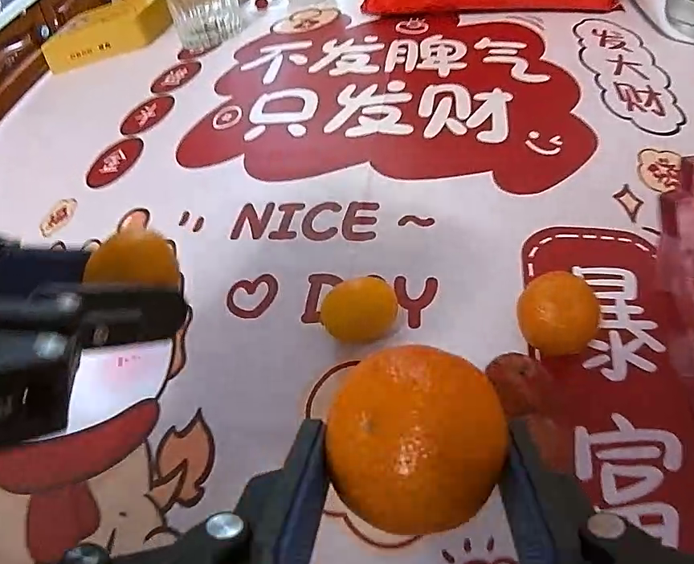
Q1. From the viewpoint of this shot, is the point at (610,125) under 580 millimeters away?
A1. yes

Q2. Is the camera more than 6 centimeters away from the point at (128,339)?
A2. yes

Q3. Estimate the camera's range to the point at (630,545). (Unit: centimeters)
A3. 6.2 centimeters

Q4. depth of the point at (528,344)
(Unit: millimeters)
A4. 224 millimeters

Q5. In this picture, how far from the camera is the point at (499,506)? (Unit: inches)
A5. 7.2 inches

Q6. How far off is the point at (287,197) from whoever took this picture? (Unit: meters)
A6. 0.313 meters

